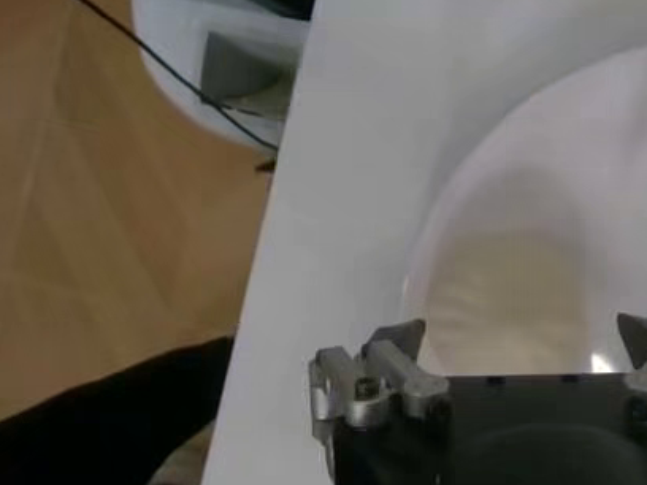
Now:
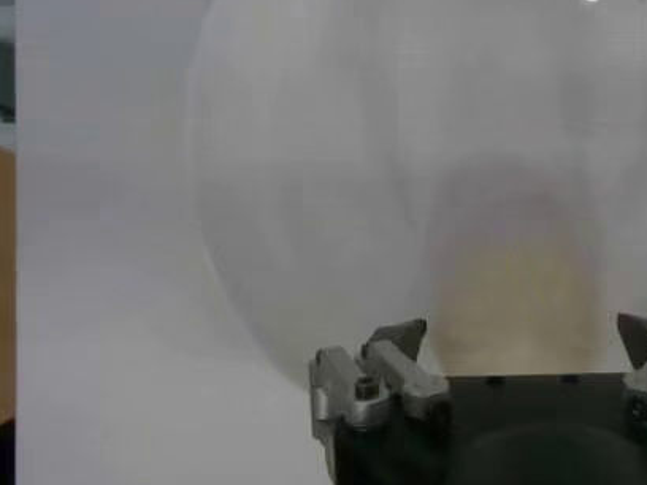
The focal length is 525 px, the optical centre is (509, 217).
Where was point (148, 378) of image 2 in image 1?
[313, 464]
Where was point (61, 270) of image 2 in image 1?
[268, 349]
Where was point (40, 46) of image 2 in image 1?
[300, 156]
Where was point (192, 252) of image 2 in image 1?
hidden
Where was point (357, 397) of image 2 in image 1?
on the gripper
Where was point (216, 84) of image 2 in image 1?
[441, 242]
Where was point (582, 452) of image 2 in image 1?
on the gripper
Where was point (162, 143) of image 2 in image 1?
[375, 264]
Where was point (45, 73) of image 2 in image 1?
[298, 179]
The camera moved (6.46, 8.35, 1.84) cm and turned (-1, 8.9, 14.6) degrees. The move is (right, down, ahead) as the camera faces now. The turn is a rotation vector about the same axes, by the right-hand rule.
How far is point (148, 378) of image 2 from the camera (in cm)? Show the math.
Same point in image 1: (313, 464)
Lens distortion: small
Without the rotation = (313, 464) rotated by (1, -8.9, -14.6) degrees = (291, 522)
Shift in y = 522 - 378 = 144 px
Pixels from centre = 522 - 217 = 305 px
Depth = (focal length * move down - pixels from centre * move ahead) / shift = (525 * 8.35 - 305 * 1.84) / 144 = (4383.75 - 561.2) / 144 = 3822.55 / 144 = 26.5 cm
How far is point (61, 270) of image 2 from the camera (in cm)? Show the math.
Same point in image 1: (268, 349)
Lens distortion: too large to triangulate
Depth by eye ≈ 26.0 cm
